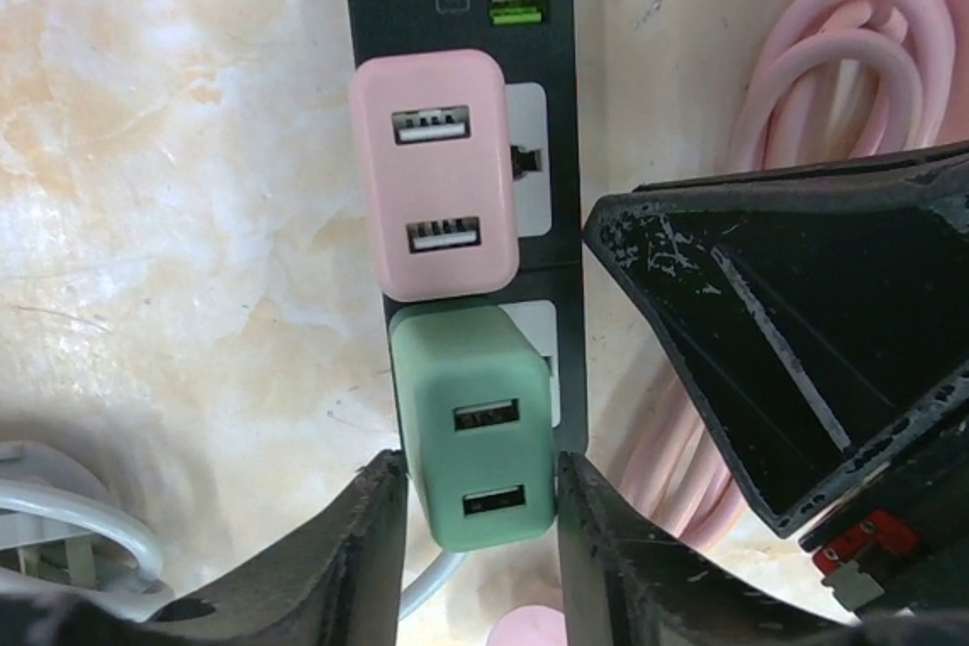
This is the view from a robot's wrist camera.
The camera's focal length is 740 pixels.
1. How wide does the plug at (426,97) measure (millimetres)?
25 mm
2. How long is the plug at (426,97) in actual size?
1: 189 mm
2: 40 mm
3: 18 mm
4: 87 mm
2
3. Find the depth of the black power strip.
1: 153 mm
2: 290 mm
3: 80 mm
1
